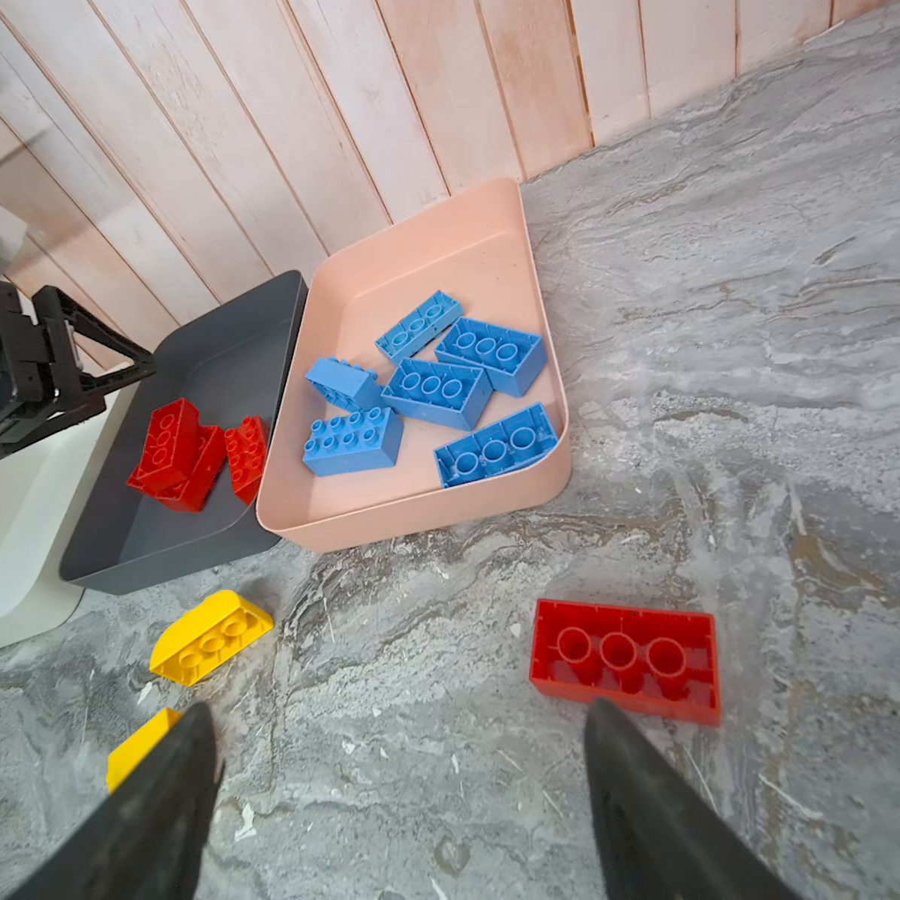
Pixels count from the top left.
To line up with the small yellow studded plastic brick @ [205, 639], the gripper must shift left.
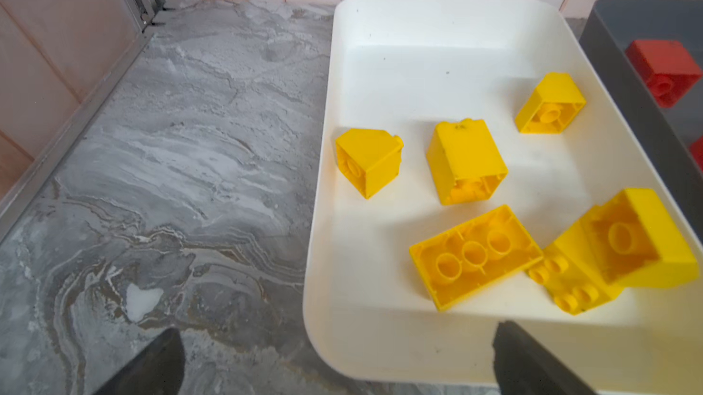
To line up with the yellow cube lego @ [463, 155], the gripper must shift right.
